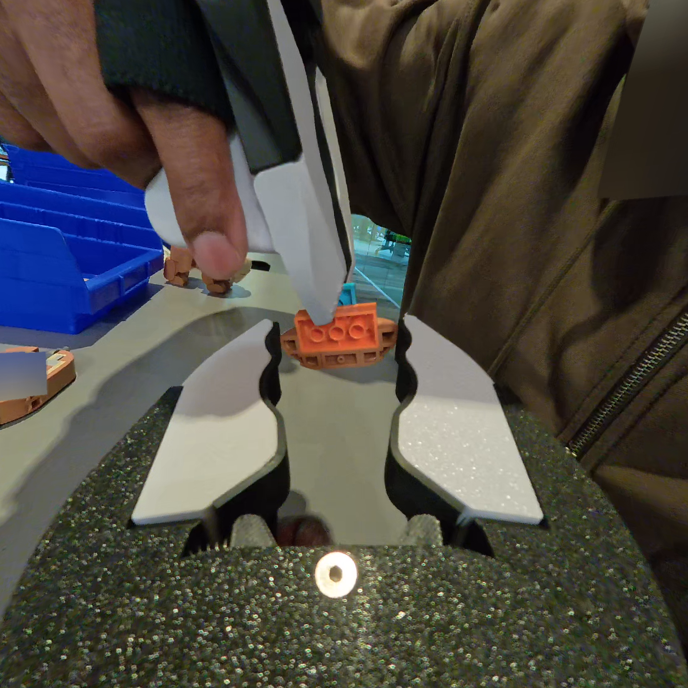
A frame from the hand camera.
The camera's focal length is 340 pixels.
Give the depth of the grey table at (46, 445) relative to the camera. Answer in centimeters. 20.2 centimeters
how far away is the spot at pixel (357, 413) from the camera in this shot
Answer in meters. 0.304 meters
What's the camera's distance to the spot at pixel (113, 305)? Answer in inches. 15.2 inches
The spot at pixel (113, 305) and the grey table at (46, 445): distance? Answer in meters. 0.229 meters
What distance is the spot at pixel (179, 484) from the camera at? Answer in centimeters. 6.6 centimeters
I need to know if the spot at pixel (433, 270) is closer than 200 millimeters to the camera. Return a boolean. False
